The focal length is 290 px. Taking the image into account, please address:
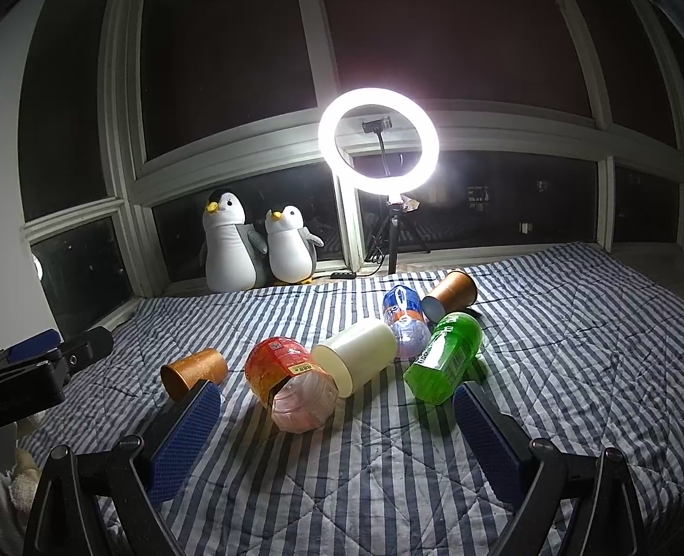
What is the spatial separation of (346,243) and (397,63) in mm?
548

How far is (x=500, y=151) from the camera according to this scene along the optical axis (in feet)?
2.235

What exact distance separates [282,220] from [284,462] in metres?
0.583

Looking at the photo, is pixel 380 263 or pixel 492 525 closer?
pixel 492 525

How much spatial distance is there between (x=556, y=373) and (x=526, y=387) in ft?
0.187

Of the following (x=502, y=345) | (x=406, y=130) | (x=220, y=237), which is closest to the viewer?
(x=502, y=345)

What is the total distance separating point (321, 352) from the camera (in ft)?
1.095

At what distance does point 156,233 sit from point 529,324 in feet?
3.623

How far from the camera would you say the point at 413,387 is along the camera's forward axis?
31.6 centimetres

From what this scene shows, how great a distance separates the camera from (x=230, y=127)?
71.8cm

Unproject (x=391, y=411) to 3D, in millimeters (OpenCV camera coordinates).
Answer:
(58, 153, 307)

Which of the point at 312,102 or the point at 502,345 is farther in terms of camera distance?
the point at 312,102

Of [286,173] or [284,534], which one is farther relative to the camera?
[286,173]

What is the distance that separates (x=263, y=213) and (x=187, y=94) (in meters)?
0.481

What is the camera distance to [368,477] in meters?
0.228

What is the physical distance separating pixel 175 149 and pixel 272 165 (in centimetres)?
33.0

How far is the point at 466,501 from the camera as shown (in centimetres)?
18.1

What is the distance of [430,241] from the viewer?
82.4 centimetres

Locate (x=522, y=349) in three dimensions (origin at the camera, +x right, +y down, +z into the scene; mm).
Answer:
(269, 101, 361)

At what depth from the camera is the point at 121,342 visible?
0.557m

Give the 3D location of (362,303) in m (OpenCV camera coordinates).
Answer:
(0.041, 0.052, 0.591)

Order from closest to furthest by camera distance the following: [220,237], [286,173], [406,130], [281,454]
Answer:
[281,454] → [406,130] → [220,237] → [286,173]

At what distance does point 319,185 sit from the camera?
31.20 inches
